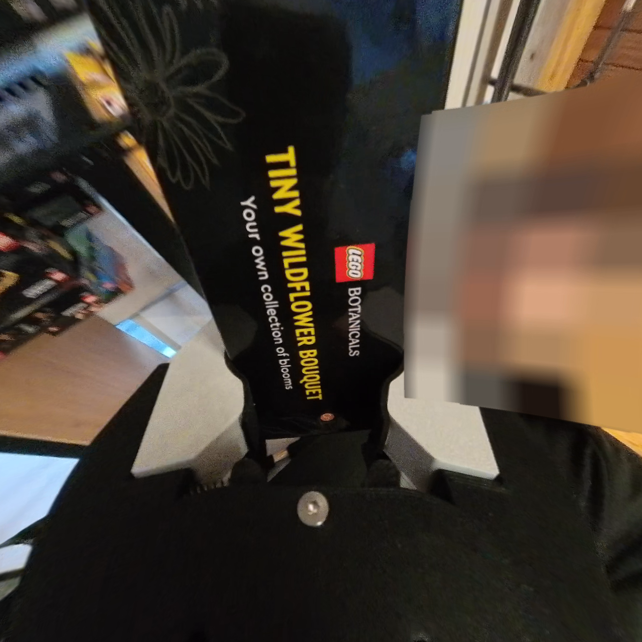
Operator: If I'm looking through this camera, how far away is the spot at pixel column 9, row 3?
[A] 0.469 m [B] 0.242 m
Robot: [B] 0.242 m
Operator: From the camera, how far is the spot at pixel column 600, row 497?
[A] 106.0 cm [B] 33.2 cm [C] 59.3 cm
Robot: [C] 59.3 cm
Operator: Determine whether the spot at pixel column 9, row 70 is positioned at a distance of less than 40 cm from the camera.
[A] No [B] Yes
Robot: [A] No
